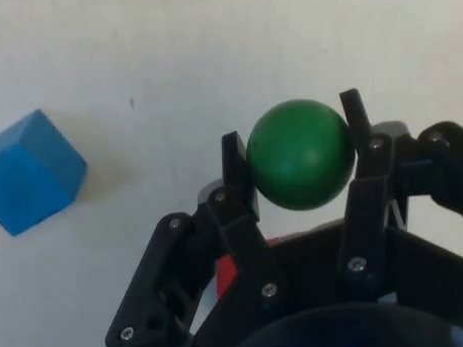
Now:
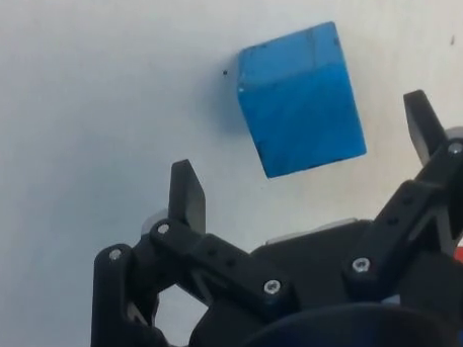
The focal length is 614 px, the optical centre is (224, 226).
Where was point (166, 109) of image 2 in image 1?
out of view
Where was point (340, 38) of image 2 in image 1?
[50, 119]
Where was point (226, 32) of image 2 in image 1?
out of view
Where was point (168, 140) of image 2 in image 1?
out of view
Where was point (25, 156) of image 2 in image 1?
out of view
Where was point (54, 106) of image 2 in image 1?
out of view
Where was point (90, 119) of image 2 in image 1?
out of view
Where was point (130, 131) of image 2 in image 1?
out of view
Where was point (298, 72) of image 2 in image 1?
out of view
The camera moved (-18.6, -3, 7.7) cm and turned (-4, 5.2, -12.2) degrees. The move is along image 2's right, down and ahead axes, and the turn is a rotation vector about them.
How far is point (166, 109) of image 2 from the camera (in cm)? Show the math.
Same point in image 1: out of view, so can't triangulate
Depth by eye ≈ 33.6 cm
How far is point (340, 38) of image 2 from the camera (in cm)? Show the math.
Same point in image 1: (50, 119)
Lens distortion: small
Corrected for the turn = (50, 119) rotated by (4, -5.2, 12.2) degrees = (18, 28)
Parallax in x = 18 - 340 = -322 px
Pixels from centre = 18 - 224 = -206 px
Depth = (focal length · move right - pixels from centre · move ahead) / parallax = (614 · (-18.6) - (-206) · 7.7) / (-322) = (-11420.4 - (-1586.2)) / (-322) = -9834.2 / (-322) = 30.5 cm
